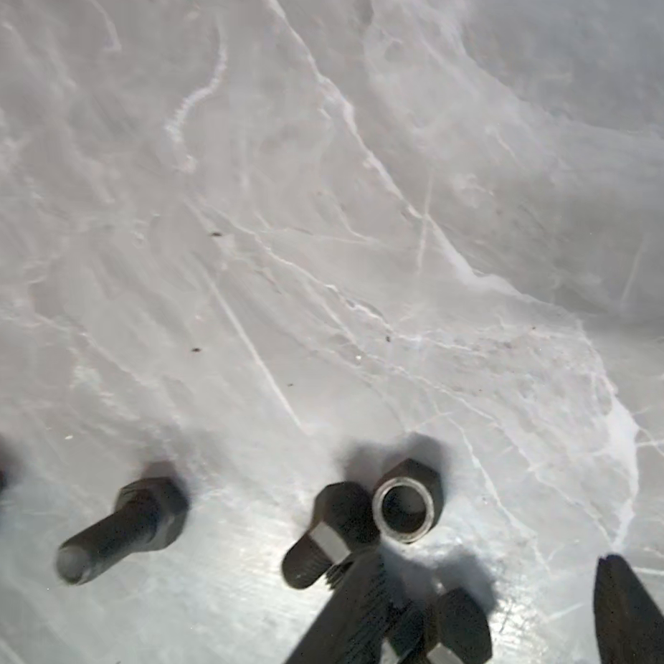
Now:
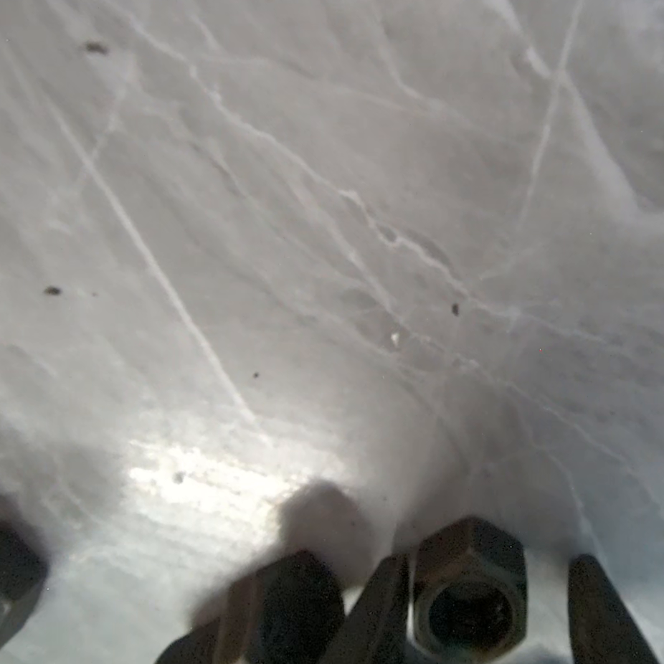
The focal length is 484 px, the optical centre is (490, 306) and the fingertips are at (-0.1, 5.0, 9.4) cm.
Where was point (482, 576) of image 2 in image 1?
[408, 484]
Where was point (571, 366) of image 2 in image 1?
[453, 364]
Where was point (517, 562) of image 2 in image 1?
[434, 483]
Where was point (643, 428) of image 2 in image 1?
[499, 398]
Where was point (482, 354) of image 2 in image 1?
[404, 362]
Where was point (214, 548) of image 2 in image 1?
[272, 485]
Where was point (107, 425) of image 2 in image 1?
[220, 419]
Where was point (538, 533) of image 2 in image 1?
[449, 468]
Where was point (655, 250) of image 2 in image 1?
[488, 296]
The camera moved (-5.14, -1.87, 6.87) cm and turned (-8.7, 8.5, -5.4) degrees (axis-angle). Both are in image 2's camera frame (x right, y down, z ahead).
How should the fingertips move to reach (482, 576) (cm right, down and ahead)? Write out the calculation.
In image 1: (408, 484)
Lens distortion: small
With the camera's turn undone = (408, 484) rotated by (8.7, -8.5, 5.4) degrees = (324, 398)
Parallax in y = 398 - 576 = -178 px
Pixels from centre = 398 - 306 = 92 px
Depth = (focal length × move down - pixels from centre × move ahead) / parallax = (484 × (-1.87) - 92 × 6.87) / (-178) = (-905.08 - 632.04) / (-178) = -1537.12 / (-178) = 8.6 cm
Right of the camera ≈ -0.1 cm
Down from the camera ≈ 4.5 cm
Offset = (right, down, depth) - fingertips = (-0.1, 4.5, 8.6) - (-0.1, 5.0, 9.4) = (0.0, -0.5, -0.8) cm
Would the fingertips close on that exact spot? yes
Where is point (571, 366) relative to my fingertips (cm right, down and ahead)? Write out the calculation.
In image 1: (453, 364)
Lens distortion: small
With the camera's turn undone = (453, 364) rotated by (8.7, -8.5, 5.4) degrees = (378, 283)
Parallax in x = 378 - 571 = -193 px
Pixels from centre = 378 - 490 = -112 px
Depth = (focal length × move right - pixels from centre × move ahead) / parallax = (484 × (-5.14) - (-112) × 6.87) / (-193) = (-2487.76 - (-769.44)) / (-193) = -1718.32 / (-193) = 8.9 cm
Right of the camera = (x - centre x) × depth / focal length = (571 - 490) × 8.9 / 484 = 1.5 cm
Down from the camera = (y - centre y) × depth / focal length = (366 - 306) × 8.9 / 484 = 1.1 cm
Offset = (right, down, depth) - fingertips = (1.5, 1.1, 8.9) - (-0.1, 5.0, 9.4) = (1.6, -3.9, -0.5) cm
Would the fingertips close on that exact spot? no
